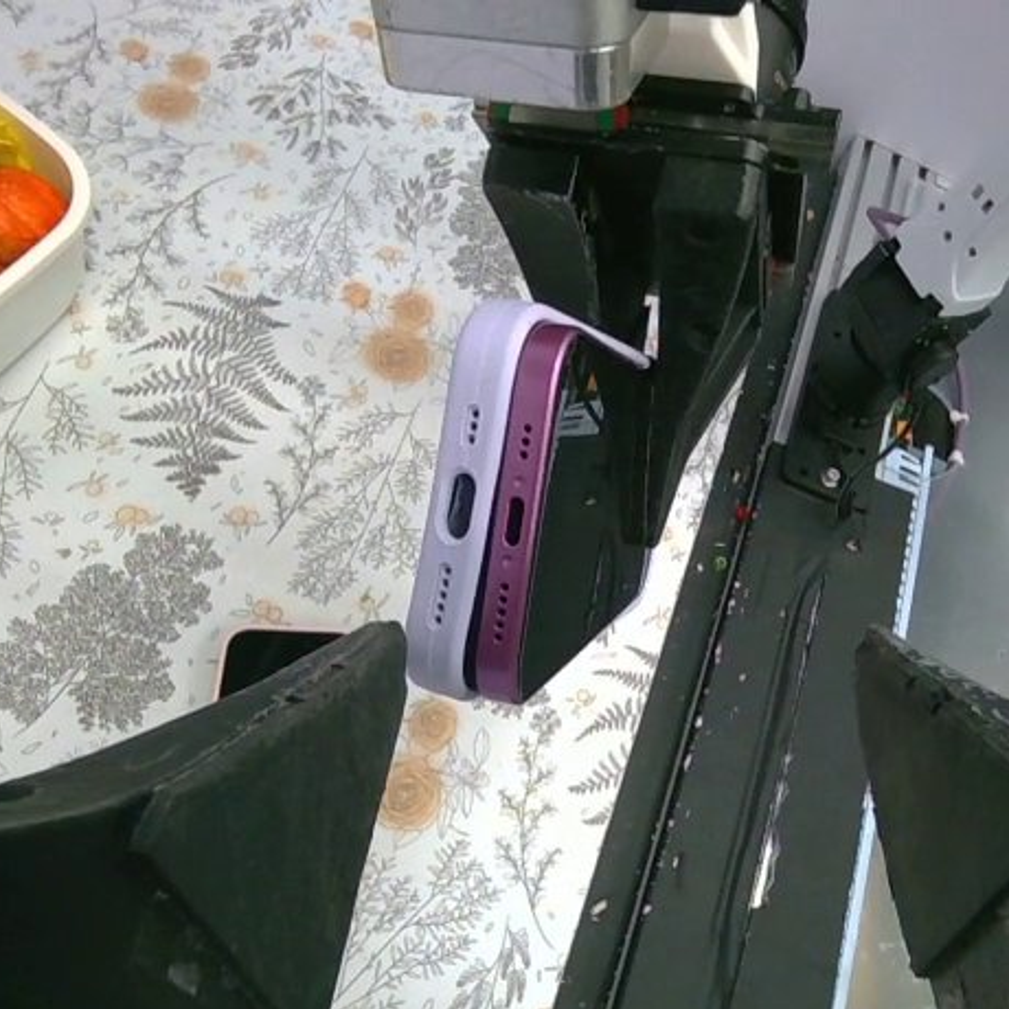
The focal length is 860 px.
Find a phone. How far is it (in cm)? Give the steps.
Location: (560, 580)
Opposite edges: (545, 683), (603, 348)
Size in the image = √((603 − 545)² + (683 − 348)²) = 340 px
Physical size ≈ 7.2 cm
Depth = focal length × physical size ÷ size in the image = 860 × 7.2 ÷ 340 = 18.2 cm
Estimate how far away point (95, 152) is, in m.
0.583
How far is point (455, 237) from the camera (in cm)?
63.8
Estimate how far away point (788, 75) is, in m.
0.217
